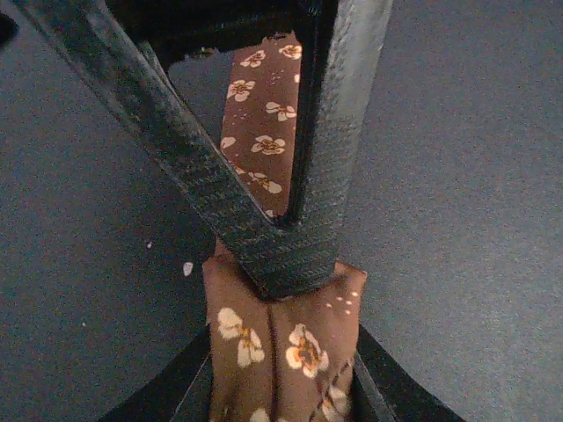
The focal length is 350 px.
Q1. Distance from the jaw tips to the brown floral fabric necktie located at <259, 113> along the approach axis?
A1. About 4.5 cm.

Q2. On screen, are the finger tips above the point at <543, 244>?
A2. No.

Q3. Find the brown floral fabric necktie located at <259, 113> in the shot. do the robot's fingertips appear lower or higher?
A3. Lower.

